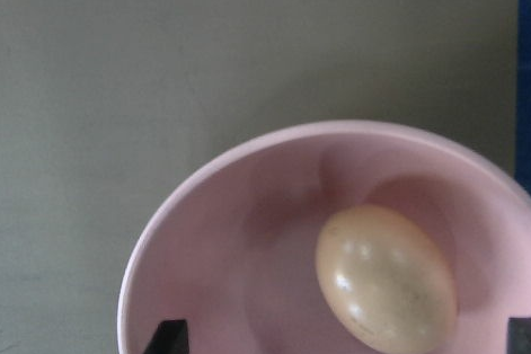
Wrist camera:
**Looking at the image, are the gripper's fingertips to the left or to the right of the pink bowl located at [222, 259]?
A: left
B: right**
B

**left or right: which way does the pink bowl located at [222, 259] go to reach the egg?
A: left
B: right**
B

**Should the gripper go up or down in the frame to retreat from the pink bowl located at [222, 259]?
A: up
B: down**
B

